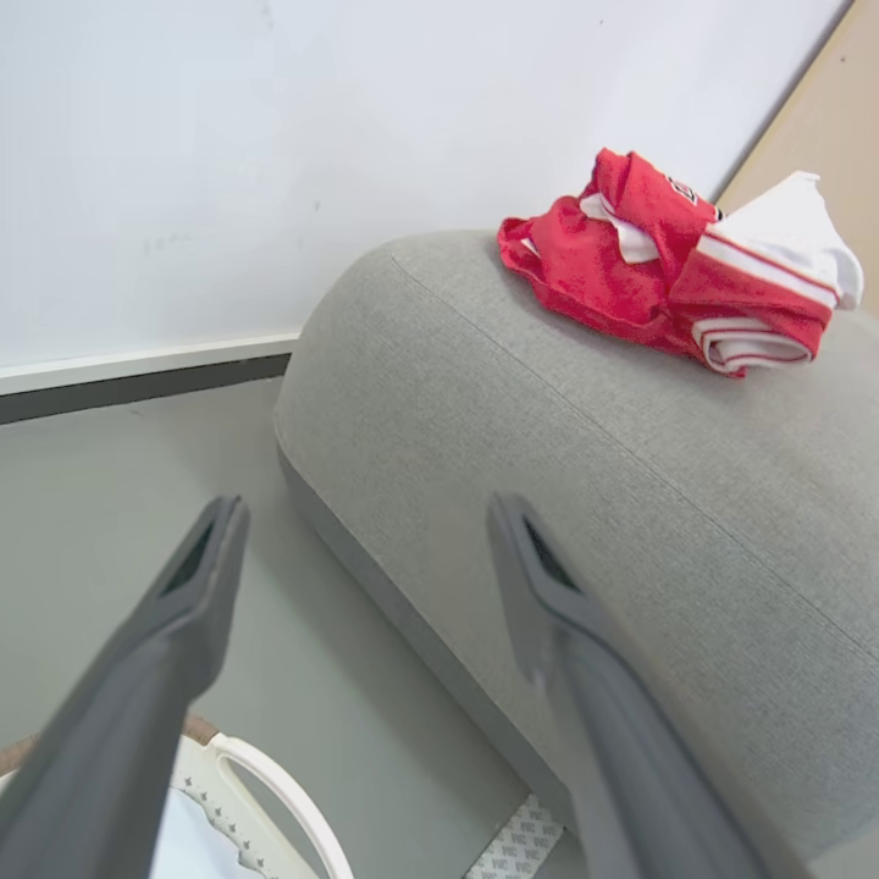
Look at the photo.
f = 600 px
**The red cloth length?
a. 12.7 centimetres
b. 21.2 centimetres
c. 4.6 centimetres
d. 7.6 centimetres**
b

**how wide would u say the red cloth is
a. 15.9 centimetres
b. 7.2 centimetres
c. 10.7 centimetres**
c

**Please report the distance between the lens and the red cloth.
a. 9.1 centimetres
b. 40.6 centimetres
c. 4.3 centimetres
d. 19.2 centimetres**
b

